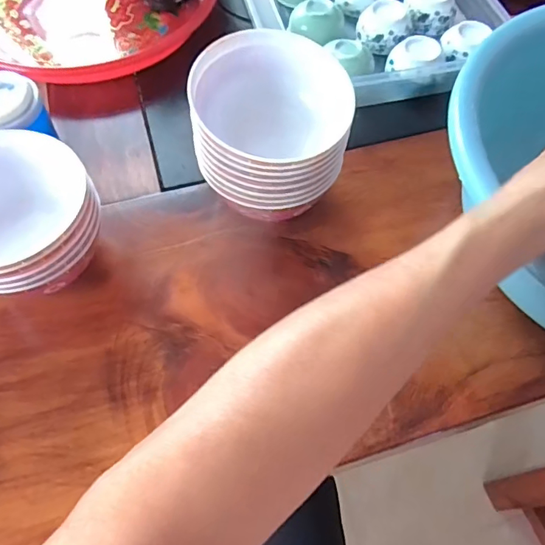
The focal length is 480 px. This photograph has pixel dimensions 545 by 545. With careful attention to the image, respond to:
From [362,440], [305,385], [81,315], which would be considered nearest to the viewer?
[305,385]

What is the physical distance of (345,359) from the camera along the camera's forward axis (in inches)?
6.96

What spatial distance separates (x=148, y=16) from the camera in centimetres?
54.7

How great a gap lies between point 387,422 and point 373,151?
0.256 metres

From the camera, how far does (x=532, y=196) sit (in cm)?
20.3

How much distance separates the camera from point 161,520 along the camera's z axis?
0.483 ft

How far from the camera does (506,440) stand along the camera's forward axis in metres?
1.003

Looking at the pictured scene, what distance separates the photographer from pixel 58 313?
0.366m

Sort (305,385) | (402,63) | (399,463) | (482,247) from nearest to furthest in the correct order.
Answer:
(305,385)
(482,247)
(402,63)
(399,463)

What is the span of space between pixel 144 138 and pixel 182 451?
36.8 cm

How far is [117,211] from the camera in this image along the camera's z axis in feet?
1.371

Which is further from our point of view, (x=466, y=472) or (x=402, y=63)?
(x=466, y=472)

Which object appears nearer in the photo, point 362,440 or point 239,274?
point 362,440

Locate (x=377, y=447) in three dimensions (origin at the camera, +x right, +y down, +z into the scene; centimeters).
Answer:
(7.1, 11.9, 32.4)

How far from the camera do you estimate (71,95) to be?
1.633 feet

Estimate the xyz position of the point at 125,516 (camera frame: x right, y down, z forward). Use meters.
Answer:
(-0.045, 0.075, 0.147)

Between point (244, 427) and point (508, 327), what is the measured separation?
0.277 m

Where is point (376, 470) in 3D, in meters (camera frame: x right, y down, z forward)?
(0.206, 0.391, 0.944)

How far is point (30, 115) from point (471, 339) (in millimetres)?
386

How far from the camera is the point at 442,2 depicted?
51.9cm

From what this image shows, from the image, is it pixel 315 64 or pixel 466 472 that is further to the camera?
pixel 466 472

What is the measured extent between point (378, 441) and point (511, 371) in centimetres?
11.1

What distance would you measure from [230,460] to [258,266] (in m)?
0.236
